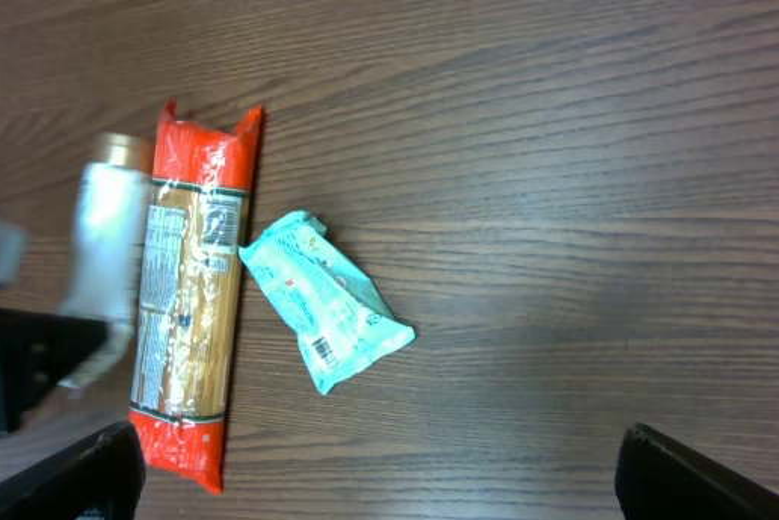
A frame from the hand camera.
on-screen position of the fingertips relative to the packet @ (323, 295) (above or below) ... below
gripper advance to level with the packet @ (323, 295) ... 9.6 in
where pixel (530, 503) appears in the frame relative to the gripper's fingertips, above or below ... below
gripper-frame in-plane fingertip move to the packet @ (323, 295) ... 1.6 in to the left and 3.7 in down
